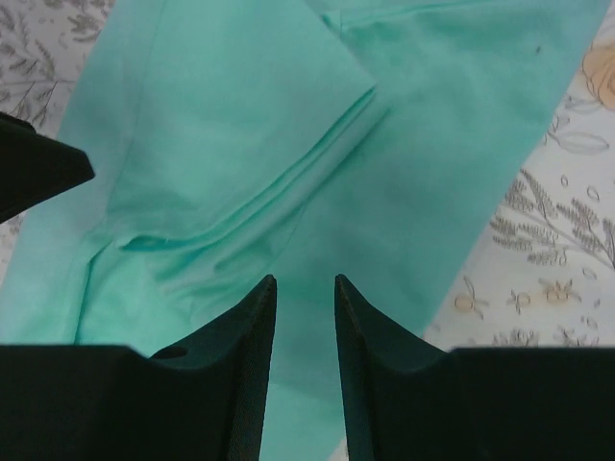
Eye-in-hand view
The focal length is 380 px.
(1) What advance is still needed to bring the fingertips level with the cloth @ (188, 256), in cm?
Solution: approx. 3.7 cm
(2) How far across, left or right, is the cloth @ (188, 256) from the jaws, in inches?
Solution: left by 2.4 in
